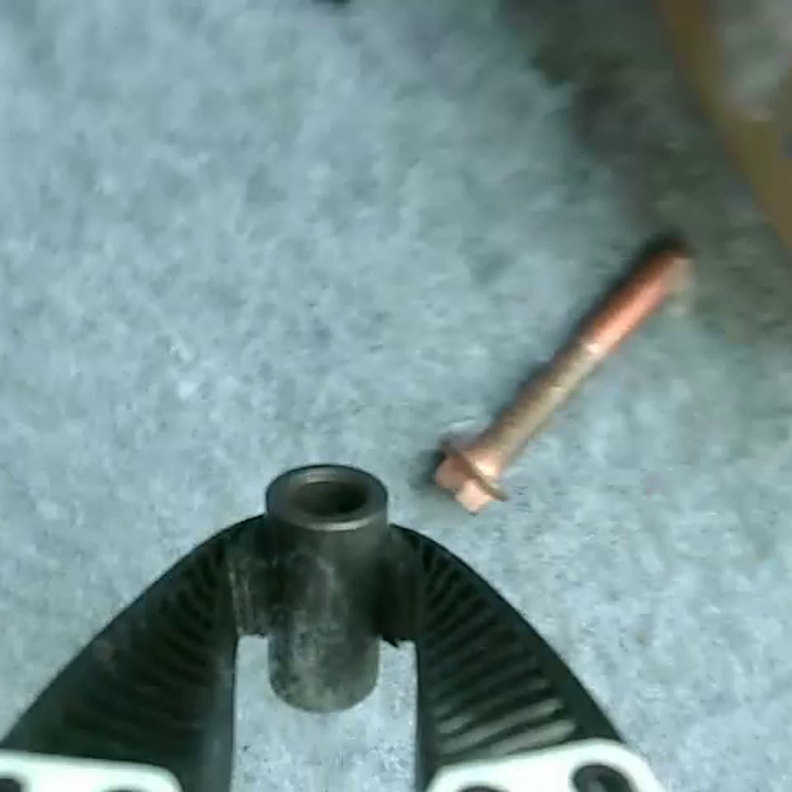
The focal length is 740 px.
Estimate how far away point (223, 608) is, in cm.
10.4
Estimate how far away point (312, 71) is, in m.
0.156
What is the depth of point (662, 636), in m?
0.195
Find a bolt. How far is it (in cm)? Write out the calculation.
Position in the image: (472, 469)
Edge pixels: (454, 494), (674, 244)
Size in the image = √((674 - 454)² + (494 - 244)²) = 333 px
Real size ≈ 7.5 cm
Depth = focal length · real size / size in the image = 740 · 7.5 / 333 = 16.7 cm
